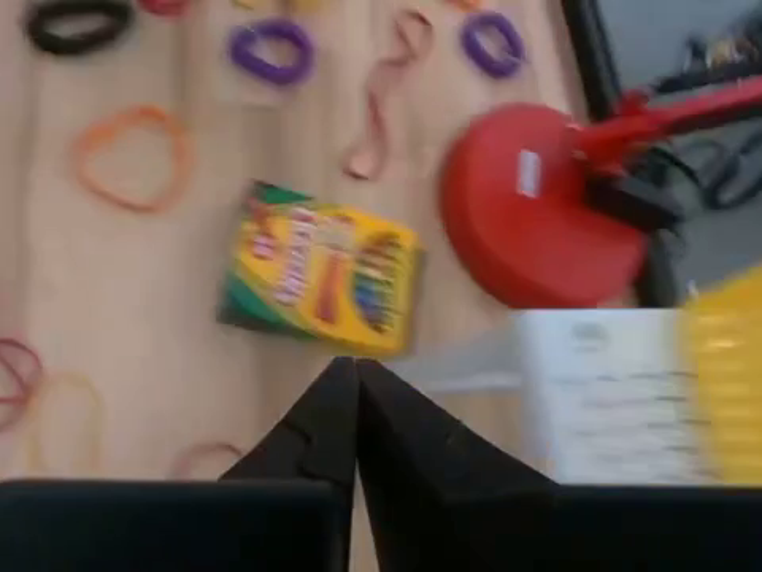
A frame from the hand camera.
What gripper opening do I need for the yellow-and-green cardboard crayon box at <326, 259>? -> 3.9 inches
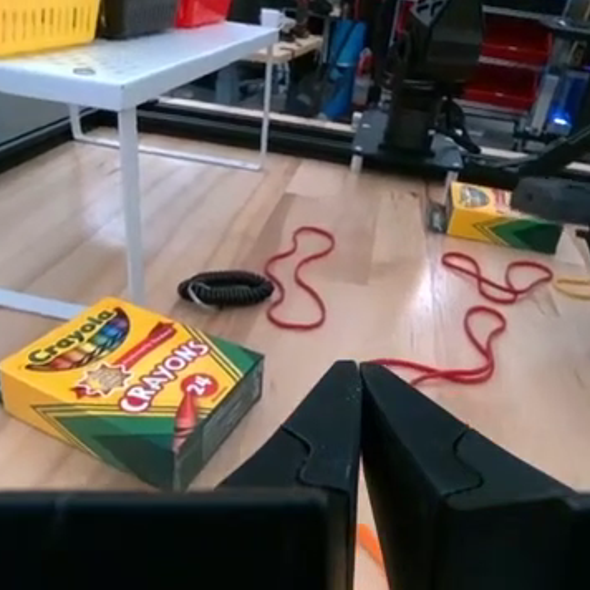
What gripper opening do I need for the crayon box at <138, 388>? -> 3.9 inches
